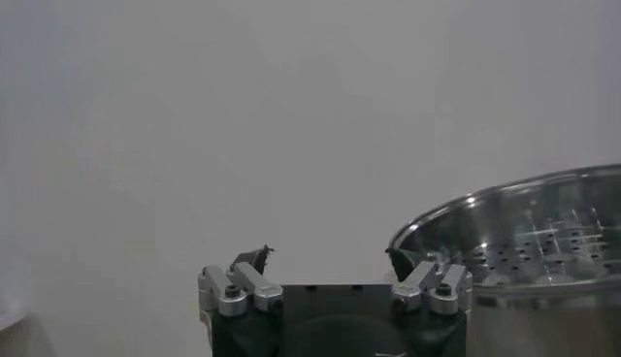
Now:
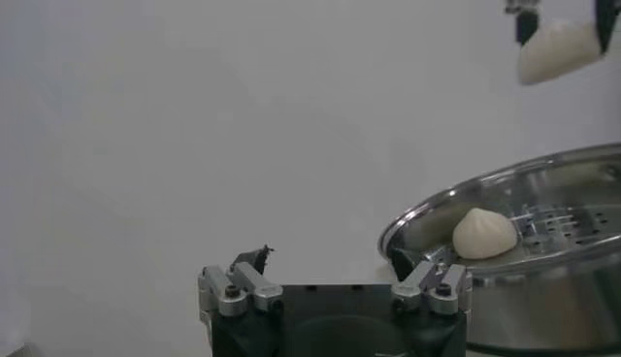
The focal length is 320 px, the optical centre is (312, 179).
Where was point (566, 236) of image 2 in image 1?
[592, 257]
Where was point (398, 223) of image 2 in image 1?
[410, 227]
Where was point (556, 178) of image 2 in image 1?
[587, 193]
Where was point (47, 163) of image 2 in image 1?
[60, 135]
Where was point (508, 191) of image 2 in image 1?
[533, 203]
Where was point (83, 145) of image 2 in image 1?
[97, 119]
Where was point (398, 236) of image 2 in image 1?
[409, 240]
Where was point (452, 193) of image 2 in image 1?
[471, 200]
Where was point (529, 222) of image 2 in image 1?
[550, 238]
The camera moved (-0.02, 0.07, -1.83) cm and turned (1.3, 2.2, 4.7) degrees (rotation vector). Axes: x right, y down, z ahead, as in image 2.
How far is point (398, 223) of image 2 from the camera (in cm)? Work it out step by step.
Match in image 1: (410, 227)
Lens distortion: small
Corrected for the turn = (410, 227) rotated by (-1.3, -2.2, -4.7) degrees = (401, 226)
Parallax in x = 401 - 398 = 3 px, too small to triangulate
Depth: about 41.5 cm
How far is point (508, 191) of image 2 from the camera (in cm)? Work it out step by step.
Match in image 1: (533, 203)
Lens distortion: small
Corrected for the turn = (533, 203) rotated by (-1.3, -2.2, -4.7) degrees = (517, 192)
Parallax in x = 517 - 508 = 9 px, too small to triangulate
Depth: about 43.1 cm
